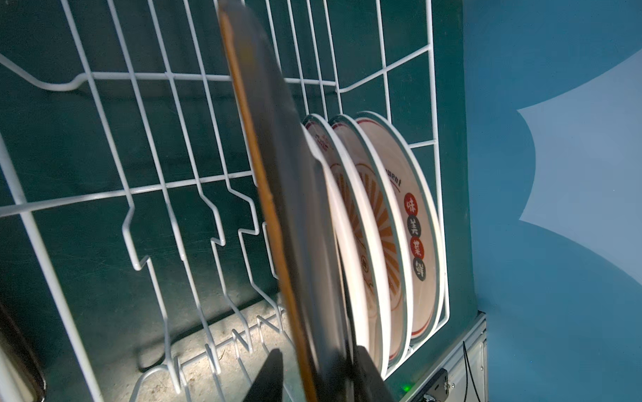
depth to the surface at (438, 372): 481 mm
estimated depth of the surface at (112, 288): 187 mm
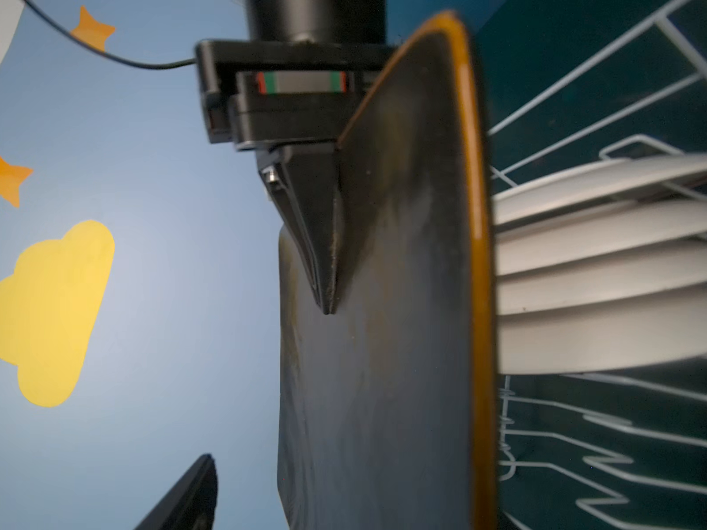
depth to the surface at (225, 457): 418 mm
estimated depth of the surface at (618, 490): 239 mm
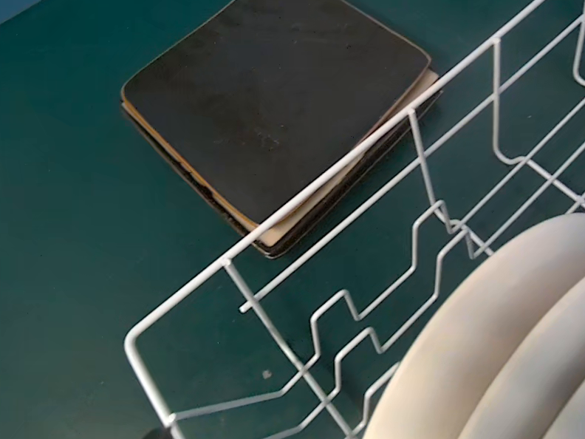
depth to the surface at (114, 201): 475 mm
estimated depth of the surface at (97, 375): 408 mm
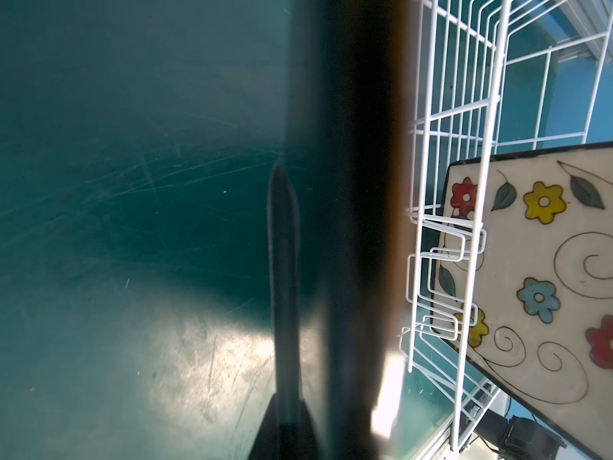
depth to the surface at (177, 262): 170 mm
estimated depth of the surface at (564, 319): 214 mm
